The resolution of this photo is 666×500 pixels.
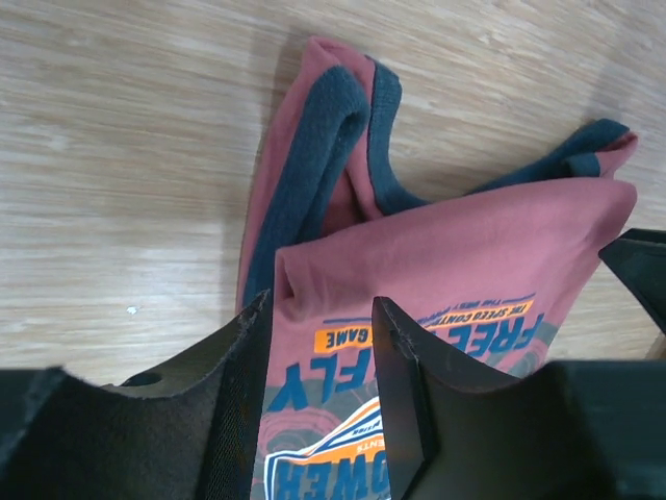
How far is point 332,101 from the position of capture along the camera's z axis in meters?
0.15

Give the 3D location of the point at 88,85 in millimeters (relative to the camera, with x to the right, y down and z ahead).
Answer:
(-81, -55, 134)

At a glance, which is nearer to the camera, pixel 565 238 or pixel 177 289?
pixel 177 289

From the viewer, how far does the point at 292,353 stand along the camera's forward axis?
0.575 ft

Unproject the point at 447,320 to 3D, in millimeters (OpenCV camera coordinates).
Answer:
(59, 35, 210)

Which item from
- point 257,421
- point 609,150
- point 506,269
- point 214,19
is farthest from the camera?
point 609,150

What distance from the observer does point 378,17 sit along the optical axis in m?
0.17

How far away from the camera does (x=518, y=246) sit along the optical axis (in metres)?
0.20

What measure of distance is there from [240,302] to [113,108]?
0.295 ft

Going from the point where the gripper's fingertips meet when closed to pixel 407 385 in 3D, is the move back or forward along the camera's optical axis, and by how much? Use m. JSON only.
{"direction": "back", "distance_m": 0.062}

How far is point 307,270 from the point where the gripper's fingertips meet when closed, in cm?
1.6

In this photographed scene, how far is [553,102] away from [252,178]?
174 millimetres

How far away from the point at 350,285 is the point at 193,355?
3.35 inches

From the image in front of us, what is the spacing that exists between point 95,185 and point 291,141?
0.07 metres

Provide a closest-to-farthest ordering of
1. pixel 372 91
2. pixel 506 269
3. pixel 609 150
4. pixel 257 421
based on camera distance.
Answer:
pixel 257 421 → pixel 372 91 → pixel 506 269 → pixel 609 150

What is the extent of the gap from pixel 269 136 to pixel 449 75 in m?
0.09

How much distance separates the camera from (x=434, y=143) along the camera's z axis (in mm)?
203

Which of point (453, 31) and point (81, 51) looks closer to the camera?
point (81, 51)

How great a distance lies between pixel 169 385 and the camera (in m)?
0.07

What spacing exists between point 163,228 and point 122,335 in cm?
5.2

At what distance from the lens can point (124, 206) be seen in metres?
0.15

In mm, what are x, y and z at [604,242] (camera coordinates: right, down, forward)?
(156, -6, 233)

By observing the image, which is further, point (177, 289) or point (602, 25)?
point (602, 25)

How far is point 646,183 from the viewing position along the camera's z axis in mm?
299

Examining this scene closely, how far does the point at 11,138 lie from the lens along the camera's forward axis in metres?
0.13

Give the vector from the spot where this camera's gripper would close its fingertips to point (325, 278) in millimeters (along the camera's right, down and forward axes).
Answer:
(0, -8, 12)

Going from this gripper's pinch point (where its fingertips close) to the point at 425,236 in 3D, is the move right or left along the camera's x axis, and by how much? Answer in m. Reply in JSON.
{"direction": "right", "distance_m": 0.042}
